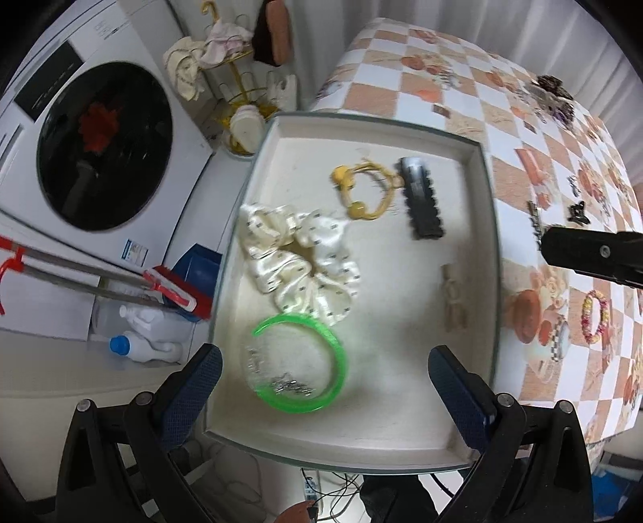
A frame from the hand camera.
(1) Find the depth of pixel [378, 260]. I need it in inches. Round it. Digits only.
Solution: 8
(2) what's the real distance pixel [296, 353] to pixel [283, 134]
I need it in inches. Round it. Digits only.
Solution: 8
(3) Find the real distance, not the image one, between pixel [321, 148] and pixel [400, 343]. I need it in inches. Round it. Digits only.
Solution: 8
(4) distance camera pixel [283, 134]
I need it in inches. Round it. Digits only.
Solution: 9
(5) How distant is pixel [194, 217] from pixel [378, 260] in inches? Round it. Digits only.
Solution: 35
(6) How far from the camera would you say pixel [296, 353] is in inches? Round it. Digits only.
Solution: 7
